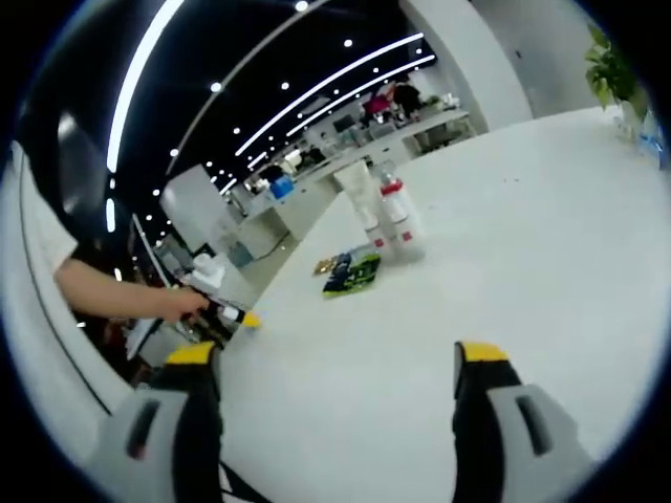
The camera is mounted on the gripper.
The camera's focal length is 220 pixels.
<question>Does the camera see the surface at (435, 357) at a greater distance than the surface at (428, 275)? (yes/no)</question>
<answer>No</answer>
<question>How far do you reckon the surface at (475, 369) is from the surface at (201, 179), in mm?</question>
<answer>Straight line: 5222 millimeters.</answer>
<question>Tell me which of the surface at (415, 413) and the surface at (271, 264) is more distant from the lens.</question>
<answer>That's the surface at (271, 264).</answer>
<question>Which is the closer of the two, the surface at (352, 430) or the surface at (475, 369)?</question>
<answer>The surface at (475, 369) is closer.</answer>
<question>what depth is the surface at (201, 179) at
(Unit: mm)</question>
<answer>I'd estimate 4024 millimeters.</answer>
